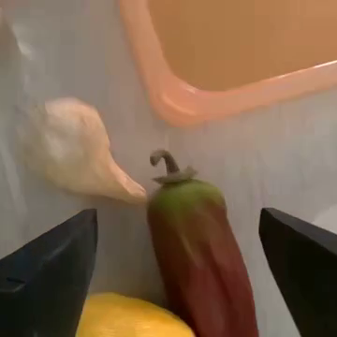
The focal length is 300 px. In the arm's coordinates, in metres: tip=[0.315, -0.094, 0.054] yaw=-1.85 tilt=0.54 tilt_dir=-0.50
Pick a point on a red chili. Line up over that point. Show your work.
Red chili: pixel (198, 244)
Where the gripper would land: (165, 221)
Error right in the image ≈ 0.016 m
Error up in the image ≈ -0.011 m
Image right, in the arm's axes = (cos(yaw), sin(yaw)) = (cos(-1.85), sin(-1.85)) = (-0.276, -0.961)
Image up, in the arm's axes = (-sin(yaw), cos(yaw)) = (0.961, -0.276)
Move = error right × image right + error up × image up = 0.016 × (-0.276, -0.961) + (-0.011) × (0.961, -0.276) = (-0.015, -0.012) m
Target = tip + move = (0.315, -0.094) + (-0.015, -0.012) = (0.300, -0.106) m
Distance to move = √((-0.015)² + (-0.012)²) = 0.019 m
Lined up before the move (within 0.02 m)? 0.019 < 0.02, so yes
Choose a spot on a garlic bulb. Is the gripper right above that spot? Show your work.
Garlic bulb: pixel (73, 151)
Where the gripper would land: (165, 221)
Error right in the image ≈ -0.043 m
Error up in the image ≈ 0.030 m
Image right, in the arm's axes = (cos(yaw), sin(yaw)) = (cos(-1.85), sin(-1.85)) = (-0.276, -0.961)
Image up, in the arm's axes = (-sin(yaw), cos(yaw)) = (0.961, -0.276)
Move = error right × image right + error up × image up = -0.043 × (-0.276, -0.961) + 0.030 × (0.961, -0.276) = (0.041, 0.033) m
Target = tip + move = (0.315, -0.094) + (0.041, 0.033) = (0.356, -0.061) m
Distance to move = √(0.041² + 0.033²) = 0.053 m
Lined up (within 0.02 m)? 0.053 ≥ 0.02, so no
